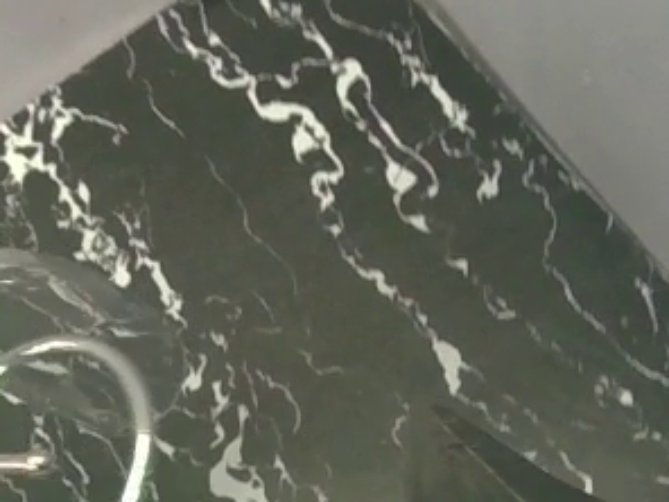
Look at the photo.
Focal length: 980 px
[request] What's the range from the camera to the spot at pixel 118,261 (centimeters)?
[reply] 57.0 cm
[request] Compute the depth of the spot at pixel 48,489 in camera coordinates. [centimeters]
[reply] 52.3 cm
[request] checking depth order, the spot at pixel 100,166 or the spot at pixel 611,73 nearer the camera?
[reply] the spot at pixel 611,73
[request] 100 cm — is the spot at pixel 360,134 closer than that to the camera?
[reply] yes
[request] How far away from the viewer does the spot at pixel 145,428 sit (centimeters)?
[reply] 51.2 cm
[request] Distance, the spot at pixel 145,428 to the spot at pixel 611,73 (centimeters)?
[reply] 28.5 cm
